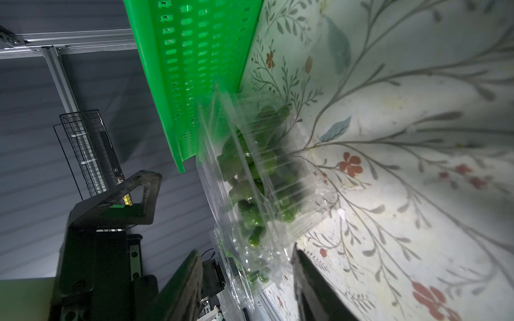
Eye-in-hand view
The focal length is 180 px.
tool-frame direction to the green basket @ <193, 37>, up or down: up
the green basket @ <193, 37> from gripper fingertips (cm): 14.7
